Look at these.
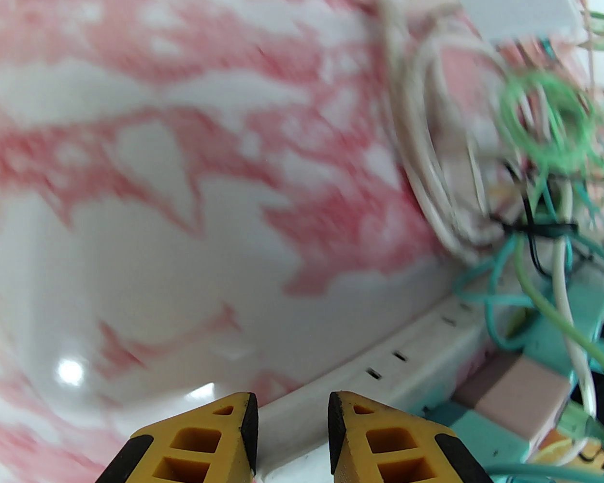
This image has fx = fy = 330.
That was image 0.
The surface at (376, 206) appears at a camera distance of 12 cm.
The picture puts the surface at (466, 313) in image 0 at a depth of 14 cm.
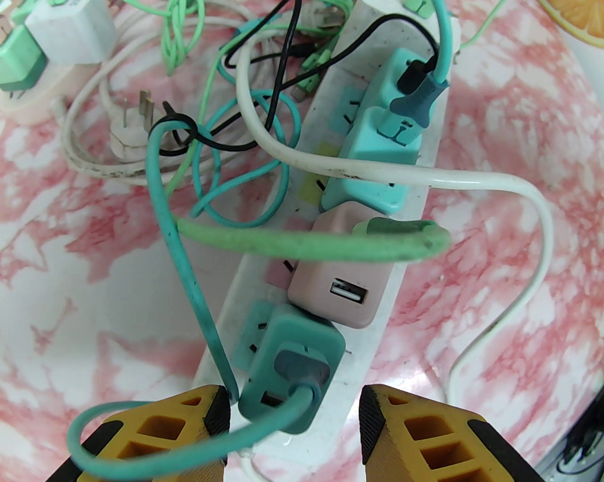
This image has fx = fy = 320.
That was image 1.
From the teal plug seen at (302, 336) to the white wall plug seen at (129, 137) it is 13 cm.
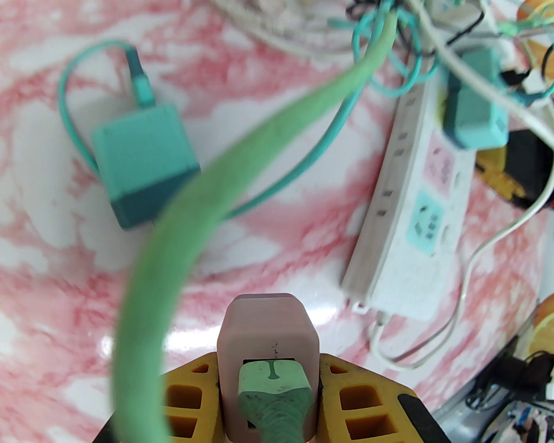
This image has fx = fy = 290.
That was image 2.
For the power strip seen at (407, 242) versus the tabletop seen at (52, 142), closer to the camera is the tabletop.
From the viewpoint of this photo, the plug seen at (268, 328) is 7 cm away.
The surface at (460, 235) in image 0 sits 14 cm from the camera.
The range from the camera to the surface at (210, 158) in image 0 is 9 cm.
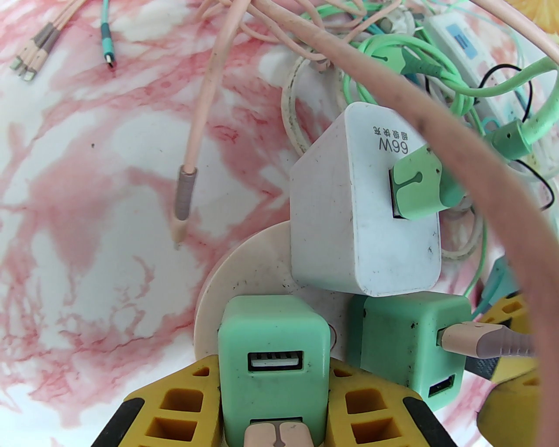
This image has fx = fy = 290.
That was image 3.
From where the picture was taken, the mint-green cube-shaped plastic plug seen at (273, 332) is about 6 cm away.
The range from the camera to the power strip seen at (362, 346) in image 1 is 15 cm.
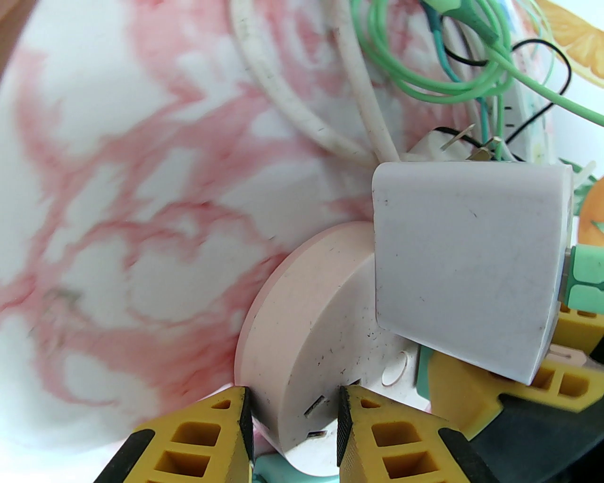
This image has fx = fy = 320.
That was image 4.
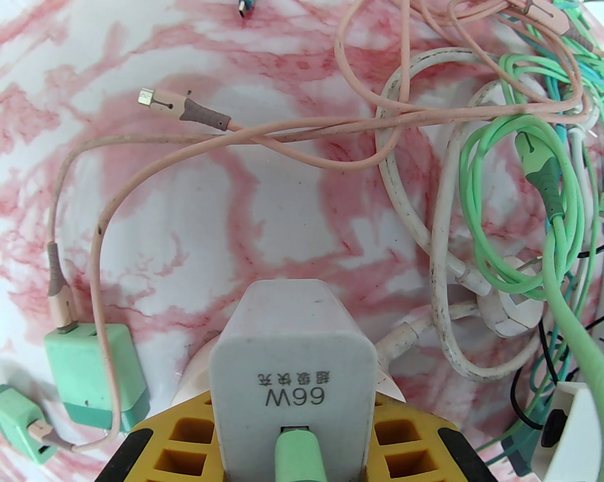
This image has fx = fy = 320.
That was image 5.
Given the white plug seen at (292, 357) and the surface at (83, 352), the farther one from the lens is the surface at (83, 352).
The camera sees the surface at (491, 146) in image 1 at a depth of 21 cm.
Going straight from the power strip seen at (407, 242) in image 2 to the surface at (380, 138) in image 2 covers 7 cm.
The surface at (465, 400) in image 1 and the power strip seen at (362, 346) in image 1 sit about 12 cm from each other.
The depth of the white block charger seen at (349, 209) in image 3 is 7 cm.
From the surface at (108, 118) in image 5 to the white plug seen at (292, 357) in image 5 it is 13 cm.
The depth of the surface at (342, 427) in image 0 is 7 cm.
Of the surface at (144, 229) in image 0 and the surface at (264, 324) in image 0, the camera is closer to the surface at (144, 229) in image 0.
